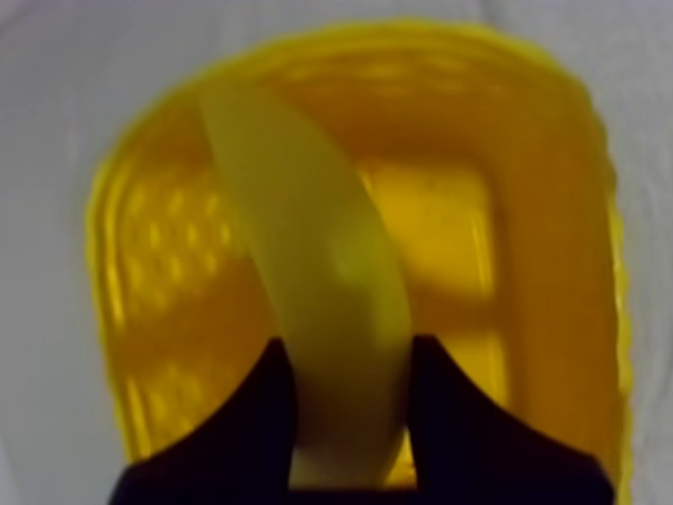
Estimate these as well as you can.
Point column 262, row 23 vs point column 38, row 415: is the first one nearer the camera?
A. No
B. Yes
B
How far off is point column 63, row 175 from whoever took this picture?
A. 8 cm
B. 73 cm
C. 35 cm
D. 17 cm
C
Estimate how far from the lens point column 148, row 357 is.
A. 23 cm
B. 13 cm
A
